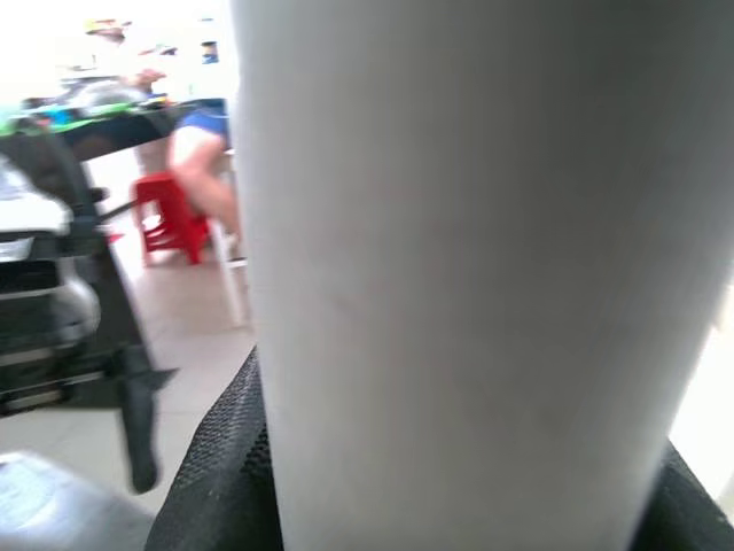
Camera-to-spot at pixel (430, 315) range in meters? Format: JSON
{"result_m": 0.051}
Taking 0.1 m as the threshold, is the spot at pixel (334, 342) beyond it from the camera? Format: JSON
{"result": false}
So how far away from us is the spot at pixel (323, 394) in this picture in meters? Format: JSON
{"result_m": 0.059}
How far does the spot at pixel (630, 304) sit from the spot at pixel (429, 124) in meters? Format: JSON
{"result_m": 0.030}
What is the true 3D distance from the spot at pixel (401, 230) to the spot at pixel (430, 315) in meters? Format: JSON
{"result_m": 0.010}
